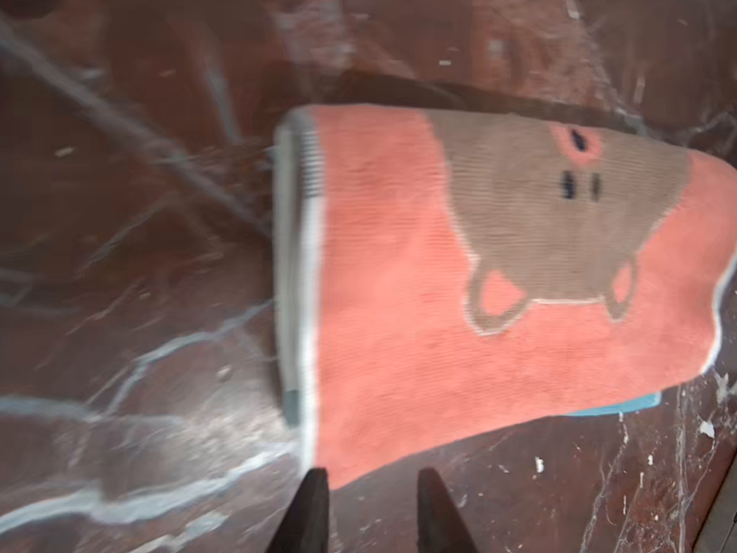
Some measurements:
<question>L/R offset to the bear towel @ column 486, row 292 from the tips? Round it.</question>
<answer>5 cm to the right</answer>
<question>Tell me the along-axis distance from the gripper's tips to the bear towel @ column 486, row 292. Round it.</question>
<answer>8 cm</answer>
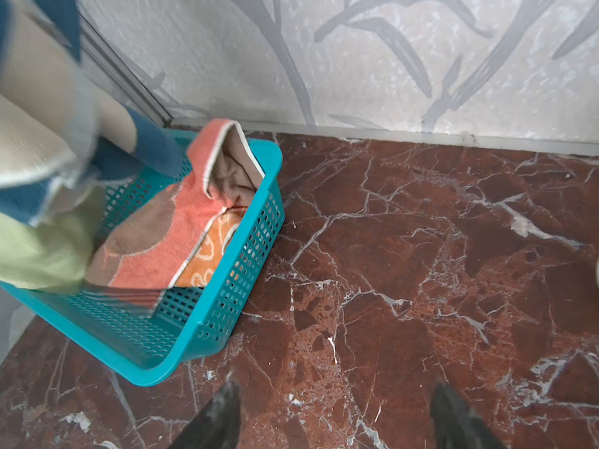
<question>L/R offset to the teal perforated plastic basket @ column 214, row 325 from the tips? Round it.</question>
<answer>12 cm to the left</answer>
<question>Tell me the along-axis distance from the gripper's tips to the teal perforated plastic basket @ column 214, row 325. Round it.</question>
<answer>18 cm</answer>
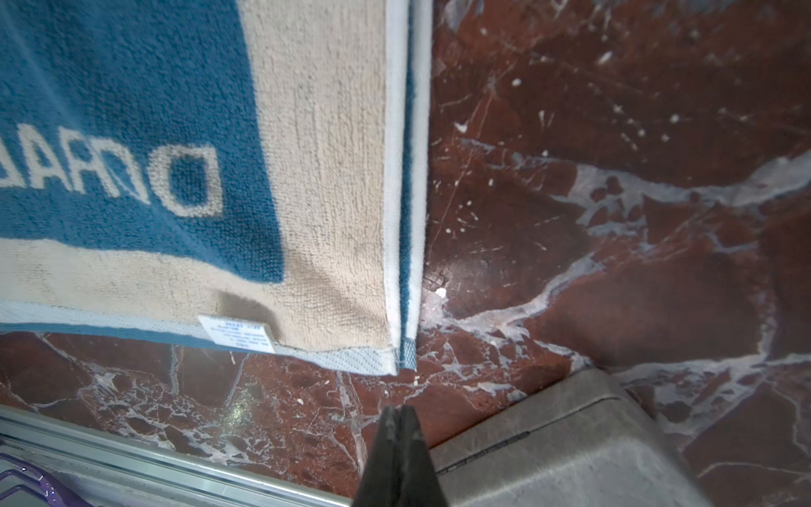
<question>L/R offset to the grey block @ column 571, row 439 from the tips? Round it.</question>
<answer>8 cm to the right</answer>
